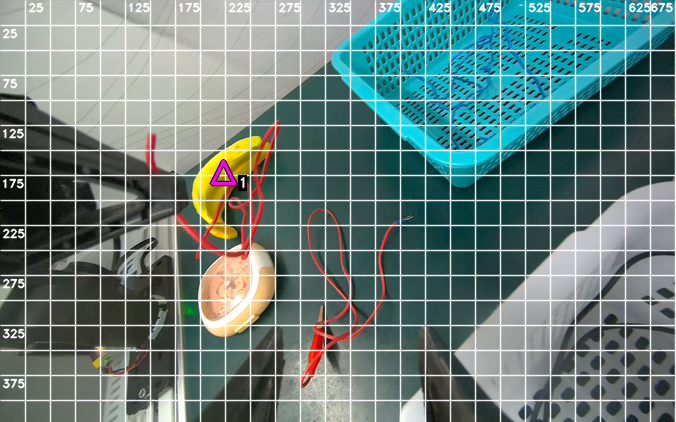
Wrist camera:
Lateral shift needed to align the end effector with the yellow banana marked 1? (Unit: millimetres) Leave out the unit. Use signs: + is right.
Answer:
-210
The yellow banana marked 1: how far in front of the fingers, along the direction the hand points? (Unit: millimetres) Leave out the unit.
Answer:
321
